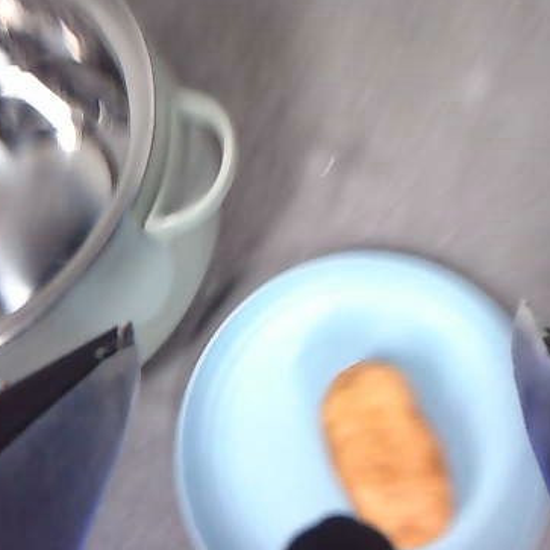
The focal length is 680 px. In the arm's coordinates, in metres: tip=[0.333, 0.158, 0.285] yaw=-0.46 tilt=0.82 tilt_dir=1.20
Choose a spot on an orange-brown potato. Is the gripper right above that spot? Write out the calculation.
Orange-brown potato: at (385, 449)
Going straight down, the gripper lands at: (365, 458)
Error right in the picture ≈ 0.010 m
Error up in the picture ≈ 0.004 m
Picture right, in the arm's axes = (cos(yaw), sin(yaw)) = (cos(-0.46), sin(-0.46)) = (0.896, -0.444)
Picture up, in the arm's axes = (-sin(yaw), cos(yaw)) = (0.444, 0.896)
Move = error right × picture right + error up × picture up = 0.010 × (0.896, -0.444) + 0.004 × (0.444, 0.896) = (0.011, -0.001) m
Goal = tip + move = (0.333, 0.158) + (0.011, -0.001) = (0.344, 0.157) m
Length of the move = √(0.011² + (-0.001)²) = 0.011 m
Lined up (within 0.02 m)? 0.011 < 0.02, so yes
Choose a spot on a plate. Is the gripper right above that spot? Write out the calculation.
Plate: at (258, 482)
Going straight down, the gripper lands at: (365, 458)
Error right in the picture ≈ -0.061 m
Error up in the picture ≈ -0.008 m
Picture right, in the arm's axes = (cos(yaw), sin(yaw)) = (cos(-0.46), sin(-0.46)) = (0.896, -0.444)
Picture up, in the arm's axes = (-sin(yaw), cos(yaw)) = (0.444, 0.896)
Move = error right × picture right + error up × picture up = -0.061 × (0.896, -0.444) + (-0.008) × (0.444, 0.896) = (-0.058, 0.020) m
Goal = tip + move = (0.333, 0.158) + (-0.058, 0.020) = (0.275, 0.178) m
Length of the move = √((-0.058)² + 0.020²) = 0.061 m
Lined up (within 0.02 m)? 0.061 ≥ 0.02, so no
